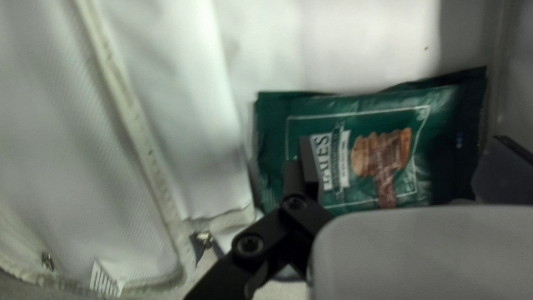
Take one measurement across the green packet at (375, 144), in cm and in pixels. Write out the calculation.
Physical span: about 13.2 cm
Edges: (258, 158), (478, 133)
Span in the image = sqrt((478 - 258)^2 + (158 - 133)^2) = 221 px
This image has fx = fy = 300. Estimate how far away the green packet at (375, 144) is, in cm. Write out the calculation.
Depth = focal length * physical span / span in the image = 300 * 13.2 / 221 = 17.9 cm
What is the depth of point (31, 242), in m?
0.204
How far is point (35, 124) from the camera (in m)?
0.148
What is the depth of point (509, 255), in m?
0.067
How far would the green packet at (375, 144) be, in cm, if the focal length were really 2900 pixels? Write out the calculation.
Depth = focal length * physical span / span in the image = 2900 * 13.2 / 221 = 173.2 cm
